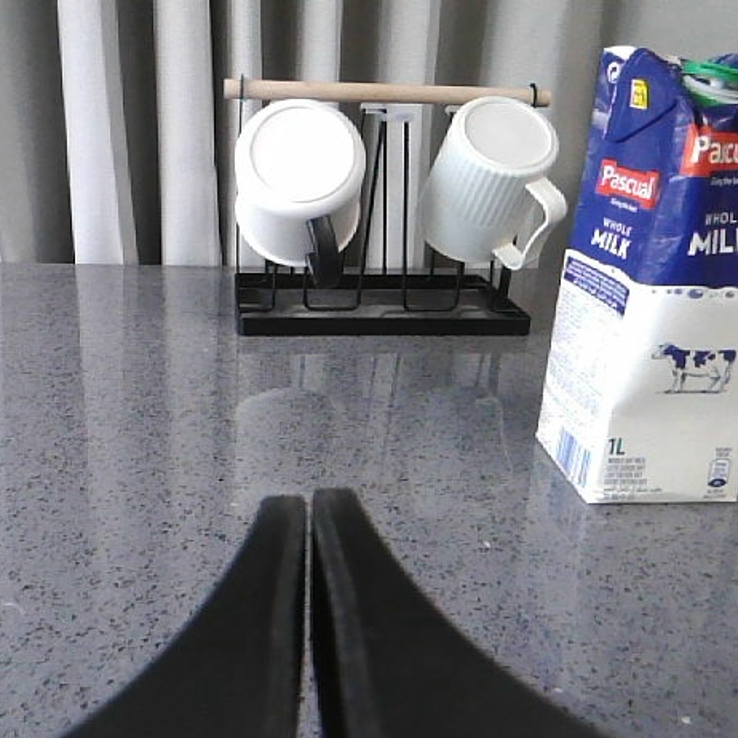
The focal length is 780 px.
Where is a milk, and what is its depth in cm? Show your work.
Pixel: (666, 288)
Opposite edges: (637, 502), (711, 58)
Size in pixels = √((711 − 637)² + (502 − 58)²) = 450 px
True size ≈ 19.4 cm
Depth = focal length × true size / size in pixels = 780 × 19.4 / 450 = 33.6 cm
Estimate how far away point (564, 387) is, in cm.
39.3
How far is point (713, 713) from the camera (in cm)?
25.1
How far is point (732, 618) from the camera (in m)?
0.294
